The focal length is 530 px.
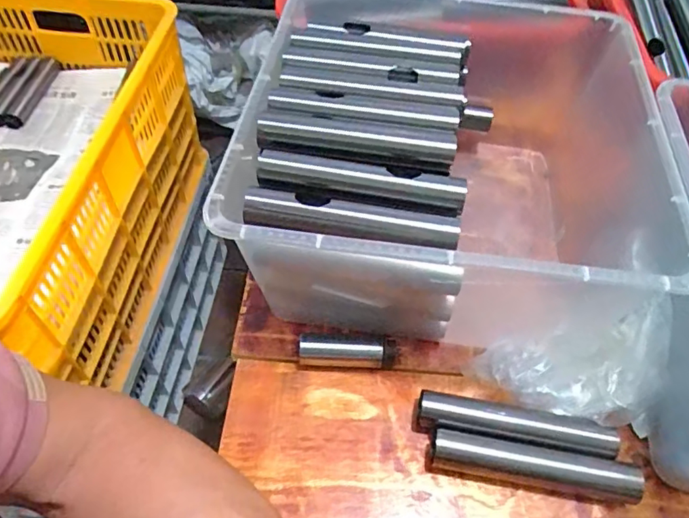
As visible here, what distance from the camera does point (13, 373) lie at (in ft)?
0.934

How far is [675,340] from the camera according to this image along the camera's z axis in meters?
0.352

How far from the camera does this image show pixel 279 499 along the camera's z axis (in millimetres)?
356

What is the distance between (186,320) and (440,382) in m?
0.724

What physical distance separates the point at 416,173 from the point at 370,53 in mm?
133

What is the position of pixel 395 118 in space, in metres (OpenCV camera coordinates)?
(0.037, -0.102, 0.384)

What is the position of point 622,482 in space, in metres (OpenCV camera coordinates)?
(0.187, 0.150, 0.351)

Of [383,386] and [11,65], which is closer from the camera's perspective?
[383,386]

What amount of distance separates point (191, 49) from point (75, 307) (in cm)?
94.1

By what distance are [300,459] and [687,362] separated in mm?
270

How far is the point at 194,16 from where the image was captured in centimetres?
131.5

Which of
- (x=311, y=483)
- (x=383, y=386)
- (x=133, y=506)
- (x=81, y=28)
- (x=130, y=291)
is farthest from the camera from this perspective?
(x=81, y=28)

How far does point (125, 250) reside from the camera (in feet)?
2.460

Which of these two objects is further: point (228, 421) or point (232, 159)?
point (228, 421)

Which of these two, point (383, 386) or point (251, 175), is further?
point (383, 386)

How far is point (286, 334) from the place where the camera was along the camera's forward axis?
43.2cm

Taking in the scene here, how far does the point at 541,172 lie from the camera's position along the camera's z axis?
55.1cm

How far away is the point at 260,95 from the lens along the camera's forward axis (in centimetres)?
38.9

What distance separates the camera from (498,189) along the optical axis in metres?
0.534

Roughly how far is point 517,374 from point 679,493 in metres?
0.139

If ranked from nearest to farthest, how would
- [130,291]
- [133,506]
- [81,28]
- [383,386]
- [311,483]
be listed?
[133,506] → [311,483] → [383,386] → [130,291] → [81,28]

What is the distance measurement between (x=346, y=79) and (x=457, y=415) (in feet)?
0.871

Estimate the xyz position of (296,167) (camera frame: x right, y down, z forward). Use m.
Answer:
(-0.032, -0.062, 0.359)
